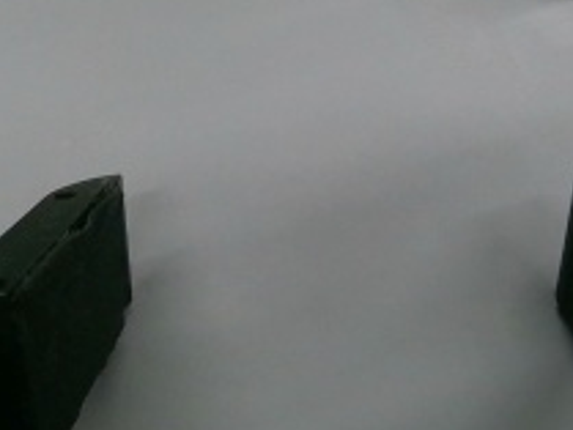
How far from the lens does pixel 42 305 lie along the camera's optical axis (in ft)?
0.225

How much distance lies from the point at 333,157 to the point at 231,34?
41 millimetres

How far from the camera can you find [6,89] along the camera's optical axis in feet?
0.430

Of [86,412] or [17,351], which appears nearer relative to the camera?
[17,351]

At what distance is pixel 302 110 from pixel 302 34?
0.072 feet

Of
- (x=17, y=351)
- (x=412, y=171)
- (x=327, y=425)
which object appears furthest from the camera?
(x=412, y=171)

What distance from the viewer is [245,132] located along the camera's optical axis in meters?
0.124

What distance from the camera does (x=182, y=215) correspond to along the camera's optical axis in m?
0.116

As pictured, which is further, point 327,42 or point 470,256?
point 327,42

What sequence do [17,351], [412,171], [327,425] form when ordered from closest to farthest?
[17,351] → [327,425] → [412,171]

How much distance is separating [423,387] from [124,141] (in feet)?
0.248

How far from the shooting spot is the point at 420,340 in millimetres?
104

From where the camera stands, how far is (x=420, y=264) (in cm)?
11.0

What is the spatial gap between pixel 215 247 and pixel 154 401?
0.029 meters

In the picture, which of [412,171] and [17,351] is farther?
[412,171]

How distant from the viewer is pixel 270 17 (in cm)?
13.8

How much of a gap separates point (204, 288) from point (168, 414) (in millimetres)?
22

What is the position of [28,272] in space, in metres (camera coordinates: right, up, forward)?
(-0.029, -0.006, 0.067)

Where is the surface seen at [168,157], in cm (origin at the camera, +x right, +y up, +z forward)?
(-2.4, 1.2, 12.2)

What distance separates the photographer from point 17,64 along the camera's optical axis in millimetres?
134

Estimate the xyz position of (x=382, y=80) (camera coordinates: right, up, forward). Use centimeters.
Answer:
(2.1, 3.0, 12.9)

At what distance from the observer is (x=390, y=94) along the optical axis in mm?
128
